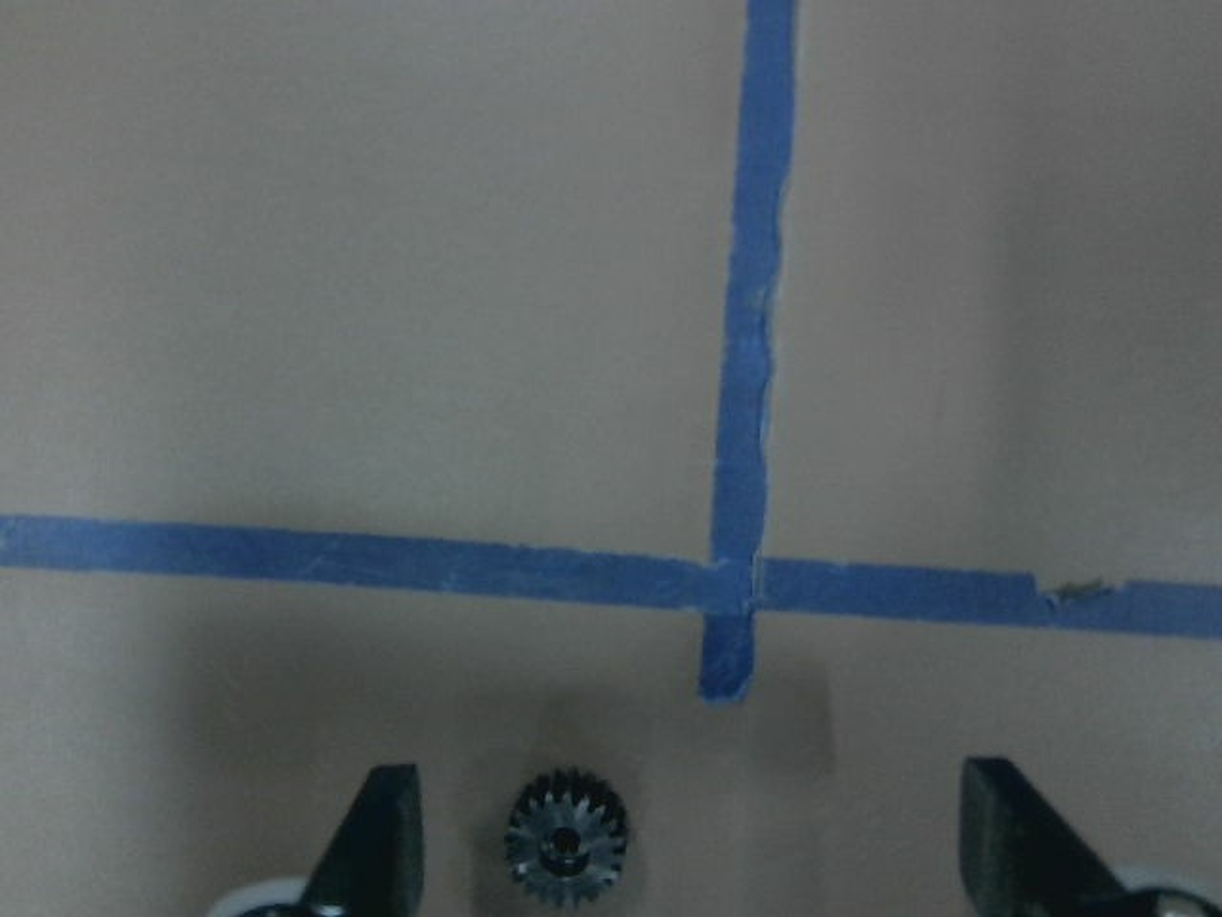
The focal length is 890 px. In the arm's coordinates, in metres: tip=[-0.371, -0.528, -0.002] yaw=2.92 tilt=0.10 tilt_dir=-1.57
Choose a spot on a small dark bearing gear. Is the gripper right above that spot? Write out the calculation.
Small dark bearing gear: at (566, 839)
Going straight down, the gripper lands at: (683, 768)
Gap right in the picture ~ -0.021 m
Gap up in the picture ~ -0.011 m
Picture right, in the arm's axes = (cos(yaw), sin(yaw)) = (cos(2.92), sin(2.92)) = (-0.976, 0.220)
Picture up, in the arm's axes = (-sin(yaw), cos(yaw)) = (-0.220, -0.976)
Move = gap right * picture right + gap up * picture up = -0.021 * (-0.976, 0.220) + (-0.011) * (-0.220, -0.976) = (0.023, 0.006) m
Target = tip + move = (-0.371, -0.528) + (0.023, 0.006) = (-0.348, -0.522) m
Length of the move = sqrt(0.023**2 + 0.006**2) = 0.024 m
Lined up (within 0.02 m)? 0.024 >= 0.02, so no
